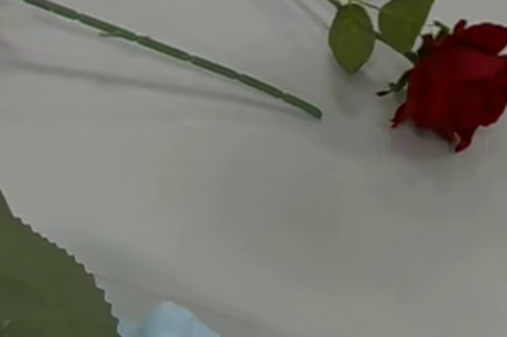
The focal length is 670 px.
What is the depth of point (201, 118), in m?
0.42
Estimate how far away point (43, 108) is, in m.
0.38
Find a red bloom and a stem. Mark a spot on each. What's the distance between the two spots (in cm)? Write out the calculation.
Red bloom: pixel (456, 85), depth ~ 42.7 cm
Stem: pixel (296, 104), depth ~ 44.7 cm
Offset in the image plane ~ 10.4 cm
Depth offset = 44.7 - 42.7 = 2.0 cm
Total distance = sqrt(offset in the image plane**2 + depth offset**2) = sqrt(10.4**2 + 2.0**2) = 10.6 cm
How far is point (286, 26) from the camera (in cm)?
47.9
